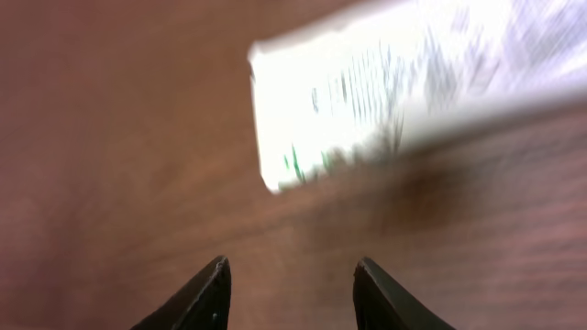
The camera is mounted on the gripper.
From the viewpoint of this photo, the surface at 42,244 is 0.28 metres away.
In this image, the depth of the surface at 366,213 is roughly 0.15 metres.
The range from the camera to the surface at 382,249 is 0.15 metres.
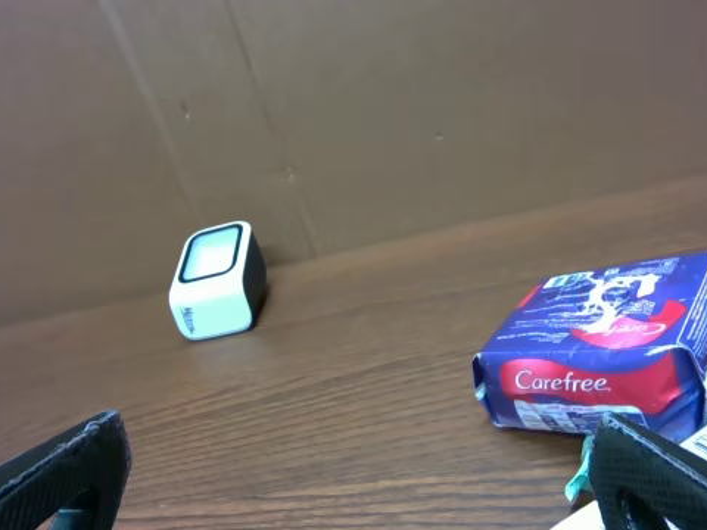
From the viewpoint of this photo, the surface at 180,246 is 0.69 metres away.
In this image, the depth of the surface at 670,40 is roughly 0.51 metres.
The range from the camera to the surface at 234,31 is 0.55 metres.
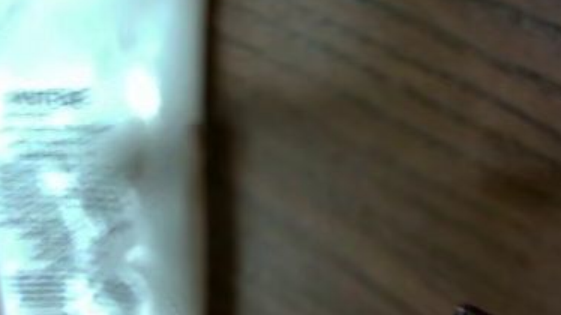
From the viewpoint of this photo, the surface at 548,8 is 0.11 metres away.
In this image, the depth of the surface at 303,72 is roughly 0.12 metres.
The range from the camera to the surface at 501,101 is 0.11 metres.
